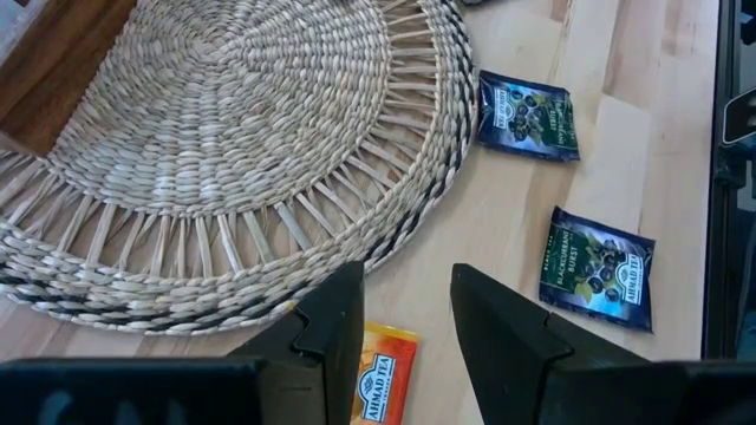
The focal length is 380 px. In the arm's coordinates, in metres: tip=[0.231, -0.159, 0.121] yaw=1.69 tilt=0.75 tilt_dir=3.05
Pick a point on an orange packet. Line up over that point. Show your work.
Orange packet: at (380, 368)
Spot straight below the gripper: (357, 328)
Error right in the picture ≈ 0.014 m
Error up in the picture ≈ -0.022 m
Picture right, in the arm's axes = (cos(yaw), sin(yaw)) = (cos(1.69), sin(1.69)) = (-0.119, 0.993)
Picture up, in the arm's axes = (-sin(yaw), cos(yaw)) = (-0.993, -0.119)
Move = error right · picture right + error up · picture up = 0.014 · (-0.119, 0.993) + (-0.022) · (-0.993, -0.119) = (0.020, 0.017) m
New position = tip + move = (0.231, -0.159) + (0.020, 0.017) = (0.251, -0.142) m
Length of the move = √(0.020² + 0.017²) = 0.026 m
Lined up before the move (within 0.02 m)? 0.026 ≥ 0.02, so no
